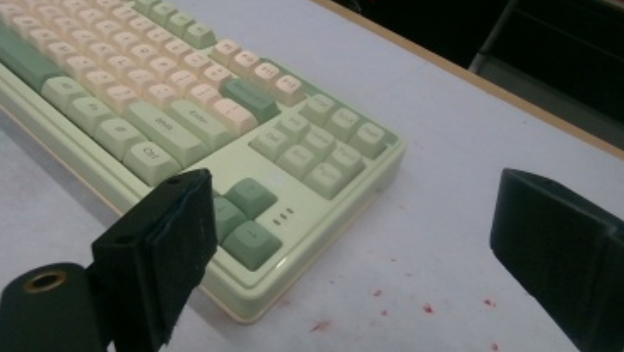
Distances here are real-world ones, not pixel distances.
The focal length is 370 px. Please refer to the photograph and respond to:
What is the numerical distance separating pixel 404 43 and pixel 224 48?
0.349 m

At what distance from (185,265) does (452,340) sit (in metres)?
0.152

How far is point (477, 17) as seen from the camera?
1516mm

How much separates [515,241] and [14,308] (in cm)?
9.9

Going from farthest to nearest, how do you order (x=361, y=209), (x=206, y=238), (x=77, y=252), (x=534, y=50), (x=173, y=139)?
(x=534, y=50) > (x=361, y=209) > (x=173, y=139) > (x=77, y=252) > (x=206, y=238)

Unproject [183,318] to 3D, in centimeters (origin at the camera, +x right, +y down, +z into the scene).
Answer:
(-5.4, 6.0, 15.7)

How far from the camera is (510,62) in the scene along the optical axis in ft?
4.907

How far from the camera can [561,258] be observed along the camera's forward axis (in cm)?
7.5

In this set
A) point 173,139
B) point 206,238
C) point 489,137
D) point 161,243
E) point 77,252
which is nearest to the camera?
point 161,243

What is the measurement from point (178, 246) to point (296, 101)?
18.0cm

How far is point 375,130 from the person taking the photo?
0.227 m

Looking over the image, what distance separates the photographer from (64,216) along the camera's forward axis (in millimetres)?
179

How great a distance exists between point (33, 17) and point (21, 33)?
2.8cm

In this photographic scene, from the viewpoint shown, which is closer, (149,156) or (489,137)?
(149,156)

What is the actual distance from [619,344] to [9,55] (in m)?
0.289

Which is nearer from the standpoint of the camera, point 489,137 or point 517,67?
point 489,137

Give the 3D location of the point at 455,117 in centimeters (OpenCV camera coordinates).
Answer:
(14.0, -5.8, 35.8)

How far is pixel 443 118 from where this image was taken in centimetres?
35.0

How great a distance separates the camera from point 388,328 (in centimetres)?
17.7

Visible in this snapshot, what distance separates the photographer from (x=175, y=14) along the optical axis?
0.918 feet

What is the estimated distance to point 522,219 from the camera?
0.280ft

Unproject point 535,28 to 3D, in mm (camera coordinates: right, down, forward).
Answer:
(857, -566, 1388)

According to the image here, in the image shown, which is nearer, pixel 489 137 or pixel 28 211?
pixel 28 211
